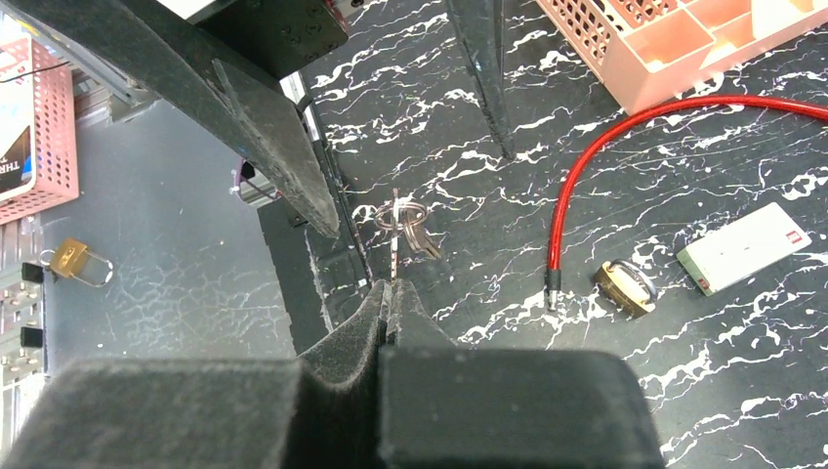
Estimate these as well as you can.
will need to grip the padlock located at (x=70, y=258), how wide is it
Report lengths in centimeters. 5.5 cm
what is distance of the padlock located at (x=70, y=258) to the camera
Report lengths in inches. 25.8 in
